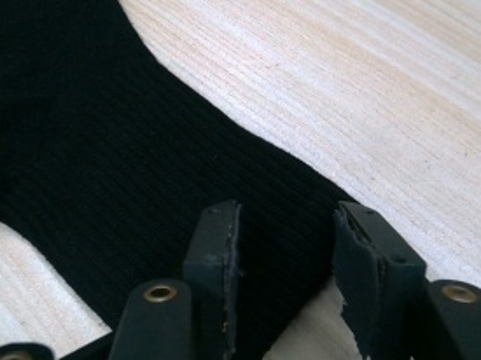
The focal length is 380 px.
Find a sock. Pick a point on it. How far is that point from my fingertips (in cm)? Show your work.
Where the fingertips would meet: at (283, 231), depth ≈ 11.2 cm
Sock: at (67, 137), depth ≈ 12.1 cm
Ahead = object depth − fingertip depth = 12.1 − 11.2 = 0.9 cm
Right of the fingertips ≈ -6.8 cm
Down from the fingertips ≈ -3.0 cm
Total distance = √(ahead² + right² + down²) = √(0.9² + (-6.8)² + (-3.0)²) = 7.5 cm
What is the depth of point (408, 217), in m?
0.119
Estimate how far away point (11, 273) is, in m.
0.119
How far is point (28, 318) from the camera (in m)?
0.114
